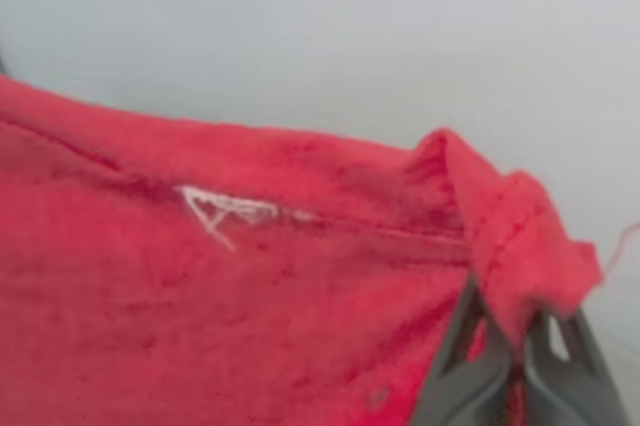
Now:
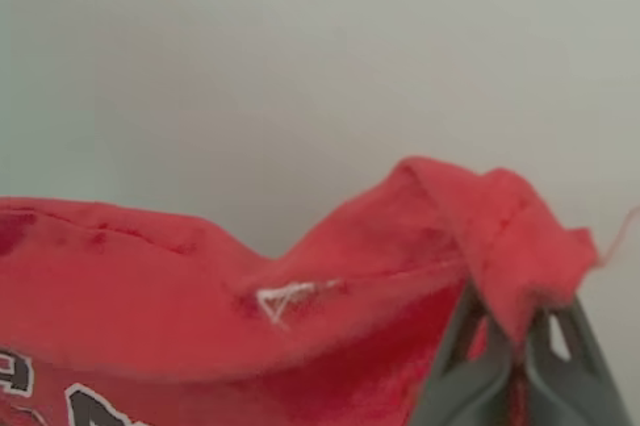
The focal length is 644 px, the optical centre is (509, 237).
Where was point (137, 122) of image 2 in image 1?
[391, 77]
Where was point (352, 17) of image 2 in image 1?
[547, 29]
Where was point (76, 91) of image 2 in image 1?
[353, 55]
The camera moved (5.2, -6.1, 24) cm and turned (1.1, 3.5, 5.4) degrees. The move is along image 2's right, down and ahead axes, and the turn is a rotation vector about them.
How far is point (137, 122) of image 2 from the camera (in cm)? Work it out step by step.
In image 1: (391, 77)
Lens distortion: small
Without the rotation = (391, 77) rotated by (-1.1, -3.5, -5.4) degrees = (336, 102)
Shift in x = 336 − 137 = 199 px
Pixels from centre = 336 − 509 = -173 px
Depth = (focal length × move right − pixels from centre × move ahead) / shift = (644 × 5.2 − (-173) × 24) / 199 = (3348.8 − (-4152)) / 199 = 7500.8 / 199 = 37.7 cm
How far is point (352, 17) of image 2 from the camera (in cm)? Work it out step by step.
In image 1: (547, 29)
Lens distortion: small
Without the rotation = (547, 29) rotated by (-1.1, -3.5, -5.4) degrees = (489, 42)
Shift in x = 489 − 352 = 137 px
Pixels from centre = 489 − 509 = -20 px
Depth = (focal length × move right − pixels from centre × move ahead) / shift = (644 × 5.2 − (-20) × 24) / 137 = (3348.8 − (-480)) / 137 = 3828.8 / 137 = 27.9 cm
